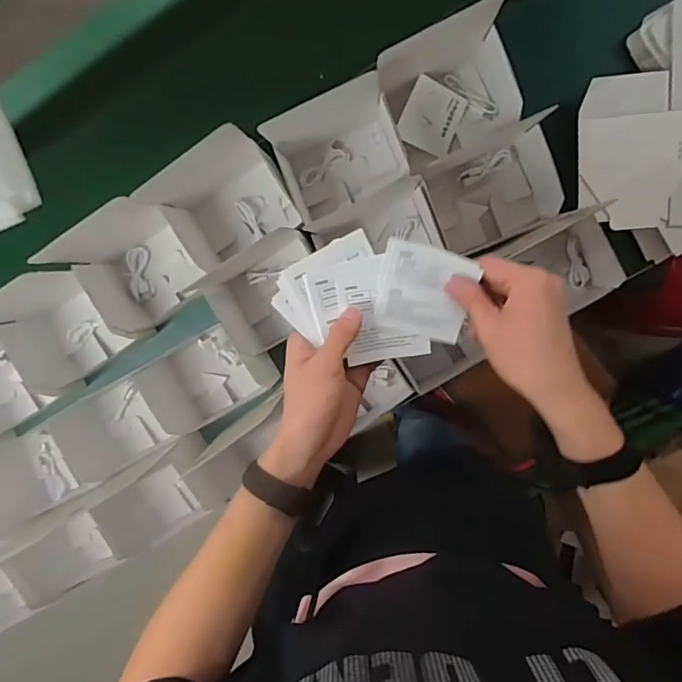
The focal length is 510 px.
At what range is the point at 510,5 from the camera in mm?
693

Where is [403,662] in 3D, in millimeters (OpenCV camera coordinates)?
(39, 200, 320)

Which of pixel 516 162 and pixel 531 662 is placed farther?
pixel 516 162

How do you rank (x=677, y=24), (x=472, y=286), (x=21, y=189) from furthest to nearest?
(x=677, y=24)
(x=472, y=286)
(x=21, y=189)

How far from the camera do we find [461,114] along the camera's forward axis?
2.280 feet

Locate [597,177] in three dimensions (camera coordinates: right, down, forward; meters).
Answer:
(0.339, -0.216, 0.678)

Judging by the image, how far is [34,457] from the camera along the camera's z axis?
2.708 ft

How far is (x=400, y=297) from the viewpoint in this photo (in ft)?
1.51

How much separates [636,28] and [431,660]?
0.78 meters

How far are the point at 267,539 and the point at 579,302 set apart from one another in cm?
52.9

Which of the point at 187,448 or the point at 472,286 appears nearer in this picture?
the point at 472,286

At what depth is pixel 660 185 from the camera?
675 mm

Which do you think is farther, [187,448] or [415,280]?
[187,448]

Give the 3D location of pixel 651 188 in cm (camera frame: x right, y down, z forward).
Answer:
(40.8, -20.1, 67.5)

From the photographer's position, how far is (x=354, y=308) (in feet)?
1.49

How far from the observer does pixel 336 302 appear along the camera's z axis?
454 mm

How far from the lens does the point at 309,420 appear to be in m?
0.43

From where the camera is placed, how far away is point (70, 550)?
843 millimetres

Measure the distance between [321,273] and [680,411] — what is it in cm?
104.0

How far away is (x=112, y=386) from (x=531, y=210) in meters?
0.67

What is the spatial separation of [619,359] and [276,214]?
1.25 metres

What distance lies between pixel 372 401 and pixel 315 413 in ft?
1.16

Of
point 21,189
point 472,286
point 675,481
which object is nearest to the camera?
point 21,189
